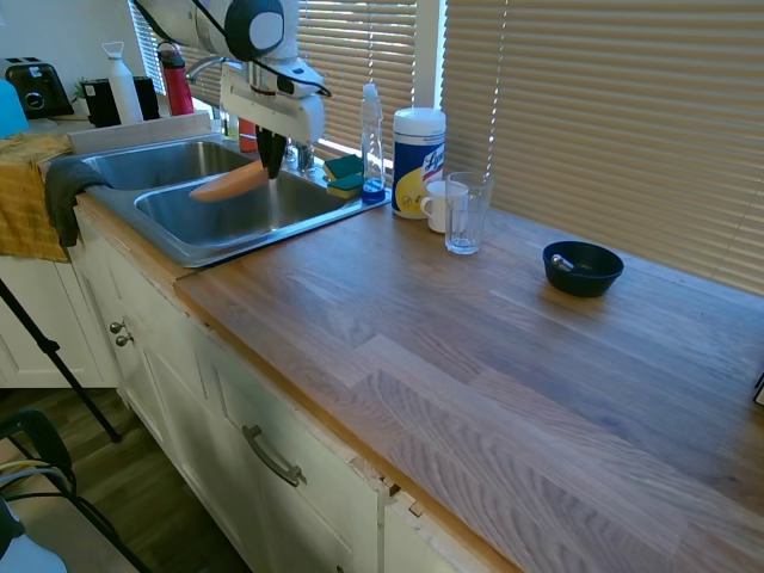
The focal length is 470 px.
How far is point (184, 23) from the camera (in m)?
0.590
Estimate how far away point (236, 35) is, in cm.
57.8
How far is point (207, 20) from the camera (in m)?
0.569
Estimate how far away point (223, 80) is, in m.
0.762
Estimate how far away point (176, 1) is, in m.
0.579
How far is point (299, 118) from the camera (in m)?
0.723
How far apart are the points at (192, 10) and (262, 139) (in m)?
0.241
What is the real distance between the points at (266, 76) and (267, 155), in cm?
14.9
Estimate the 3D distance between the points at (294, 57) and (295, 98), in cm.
5.8
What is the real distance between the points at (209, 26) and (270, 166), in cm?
26.9
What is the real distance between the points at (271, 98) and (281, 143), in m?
0.079
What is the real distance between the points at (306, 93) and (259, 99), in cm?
10.6
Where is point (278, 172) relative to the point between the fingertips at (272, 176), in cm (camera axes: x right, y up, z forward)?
1.2, 0.6, -0.4
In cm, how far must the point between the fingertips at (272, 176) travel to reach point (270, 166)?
2.8
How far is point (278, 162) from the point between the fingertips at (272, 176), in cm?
3.3
